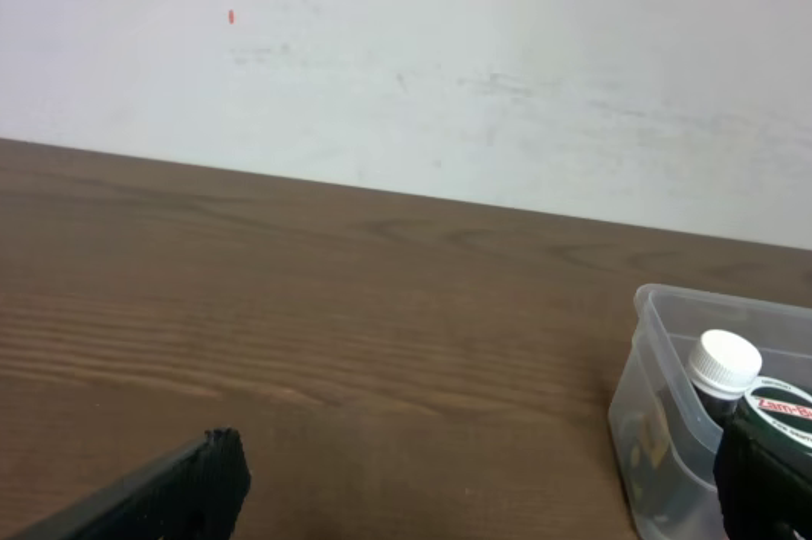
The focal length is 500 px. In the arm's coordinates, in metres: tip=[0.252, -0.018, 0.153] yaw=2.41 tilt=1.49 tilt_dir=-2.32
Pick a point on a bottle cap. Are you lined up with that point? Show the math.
Bottle cap: pixel (725, 357)
Where the gripper would land if it went straight down: below the image
Gap right in the image ~ 0.133 m
Gap up in the image ~ 0.115 m
Image right, in the arm's axes = (cos(yaw), sin(yaw)) = (cos(2.41), sin(2.41)) = (-0.744, 0.668)
Image up, in the arm's axes = (-sin(yaw), cos(yaw)) = (-0.668, -0.744)
Move = gap right * image right + gap up * image up = 0.133 * (-0.744, 0.668) + 0.115 * (-0.668, -0.744) = (-0.176, 0.003) m
Goal = tip + move = (0.252, -0.018) + (-0.176, 0.003) = (0.076, -0.015) m
Distance to move = sqrt((-0.176)**2 + 0.003**2) = 0.176 m
Lined up (within 0.02 m)? 0.176 >= 0.02, so no
